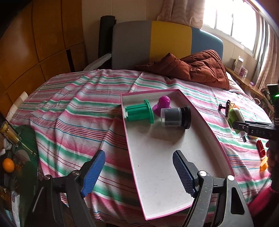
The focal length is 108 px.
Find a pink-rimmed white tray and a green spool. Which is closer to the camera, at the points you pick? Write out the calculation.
Pink-rimmed white tray: pixel (157, 167), depth ≈ 18.2 cm
Green spool: pixel (139, 113), depth ≈ 24.1 cm
Compare the depths: 18.2 < 24.1
Closer to the camera: pink-rimmed white tray
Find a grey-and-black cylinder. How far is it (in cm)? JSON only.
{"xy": [176, 117], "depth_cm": 22.0}
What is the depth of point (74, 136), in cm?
23.1
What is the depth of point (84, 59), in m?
1.08
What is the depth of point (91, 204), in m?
0.13
